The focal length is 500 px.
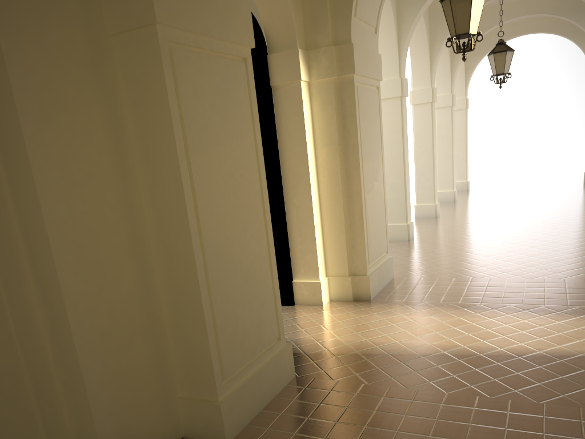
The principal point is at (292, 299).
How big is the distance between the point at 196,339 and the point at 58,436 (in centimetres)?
135

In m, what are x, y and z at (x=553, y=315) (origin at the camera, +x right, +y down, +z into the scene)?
(3.61, 0.23, 6.92)

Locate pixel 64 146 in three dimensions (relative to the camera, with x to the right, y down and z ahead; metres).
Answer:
(-1.64, -1.09, 3.59)

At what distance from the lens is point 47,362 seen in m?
3.86

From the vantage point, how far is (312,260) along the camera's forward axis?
8.37 m

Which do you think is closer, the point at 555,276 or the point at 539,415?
the point at 539,415

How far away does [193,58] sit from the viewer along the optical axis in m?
4.15

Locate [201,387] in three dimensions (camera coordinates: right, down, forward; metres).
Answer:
(-0.84, 0.82, 4.67)

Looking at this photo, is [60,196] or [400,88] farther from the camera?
[400,88]

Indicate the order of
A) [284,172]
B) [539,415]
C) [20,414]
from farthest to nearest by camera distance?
[284,172], [539,415], [20,414]

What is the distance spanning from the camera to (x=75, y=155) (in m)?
3.67

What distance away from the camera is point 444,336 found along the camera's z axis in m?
6.64

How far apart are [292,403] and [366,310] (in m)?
3.10

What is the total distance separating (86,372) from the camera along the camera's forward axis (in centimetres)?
382

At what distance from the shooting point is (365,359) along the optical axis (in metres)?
6.20

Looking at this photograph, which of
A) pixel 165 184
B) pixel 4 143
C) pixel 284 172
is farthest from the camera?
pixel 284 172

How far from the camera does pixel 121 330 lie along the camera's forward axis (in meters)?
4.13

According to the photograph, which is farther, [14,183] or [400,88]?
[400,88]

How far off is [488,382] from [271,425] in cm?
234

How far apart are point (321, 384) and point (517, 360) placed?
2.26 metres

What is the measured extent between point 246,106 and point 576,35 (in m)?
20.5

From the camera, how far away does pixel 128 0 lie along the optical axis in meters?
3.75

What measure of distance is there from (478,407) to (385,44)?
33.1 feet
